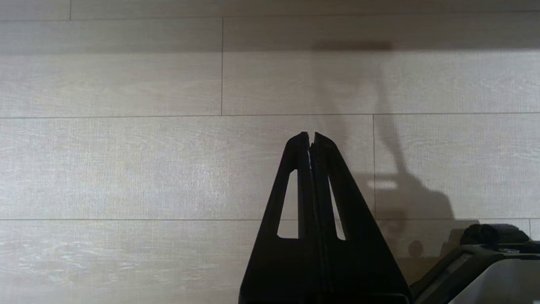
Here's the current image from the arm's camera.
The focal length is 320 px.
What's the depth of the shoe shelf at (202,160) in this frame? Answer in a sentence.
I can't find the shoe shelf in this picture.
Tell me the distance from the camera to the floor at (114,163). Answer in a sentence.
The floor at (114,163) appears at a camera distance of 620 mm.
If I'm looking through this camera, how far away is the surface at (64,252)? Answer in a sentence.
The scene depth at the surface at (64,252) is 613 mm.
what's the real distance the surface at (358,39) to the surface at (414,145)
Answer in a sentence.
The real-world distance between the surface at (358,39) and the surface at (414,145) is approximately 228 mm.
